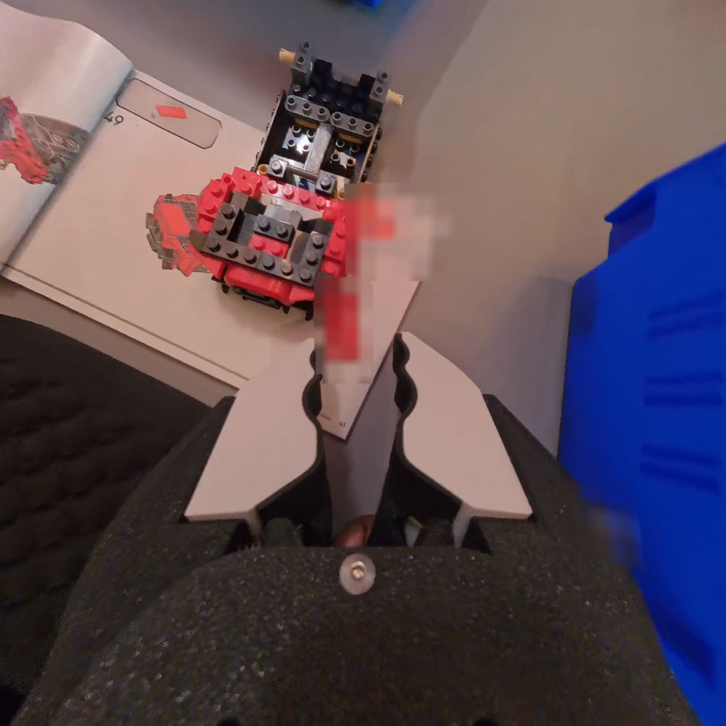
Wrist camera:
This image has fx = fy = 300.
The surface at column 555, row 502 is how far from the camera? No need to be exact. Answer: 6 cm
How far from the camera would you say the surface at column 370, row 48 is? No need to be exact. Answer: 17 cm
Depth ordering question: the surface at column 40, row 90 in front of the surface at column 666, row 551 relative to the camera? Write 1 for yes and 0 for no. Answer: 0
what is distance of the surface at column 5, row 271 to the camera
No need to be exact. Answer: 15 cm
